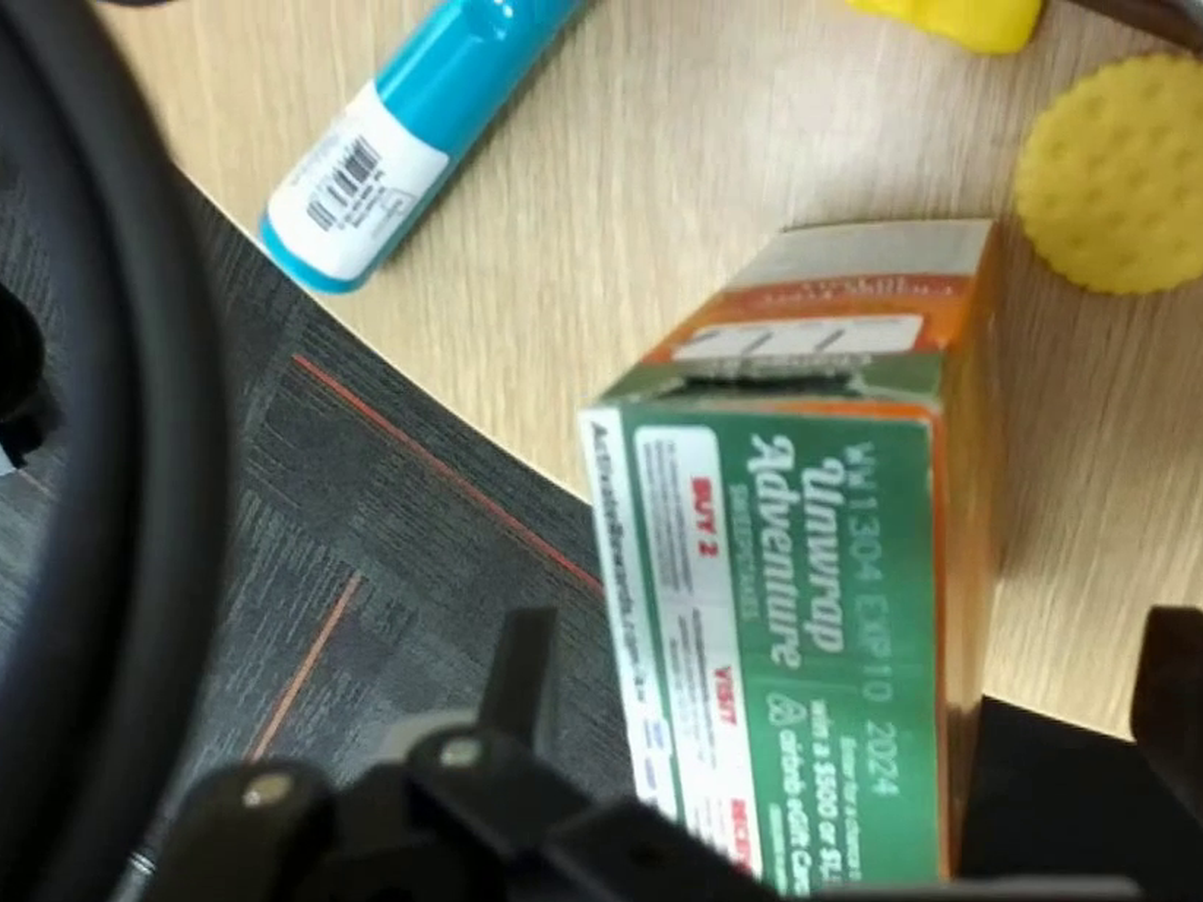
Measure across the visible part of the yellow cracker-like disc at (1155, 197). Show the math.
Actual span ≈ 4.7 cm
Endpoints: (1093, 73), (1196, 278)
Span in the image = √((1196 − 1093)² + (278 − 73)²) = 229 px
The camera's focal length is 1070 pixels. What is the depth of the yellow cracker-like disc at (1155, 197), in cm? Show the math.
Distance = focal length × actual span ÷ span in the image = 1070 × 4.7 ÷ 229 = 22.0 cm
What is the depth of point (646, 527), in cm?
15.4
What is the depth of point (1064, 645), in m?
0.27
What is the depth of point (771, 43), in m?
0.23
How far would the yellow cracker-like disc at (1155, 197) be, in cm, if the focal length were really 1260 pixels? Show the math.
Distance = focal length × actual span ÷ span in the image = 1260 × 4.7 ÷ 229 = 25.9 cm
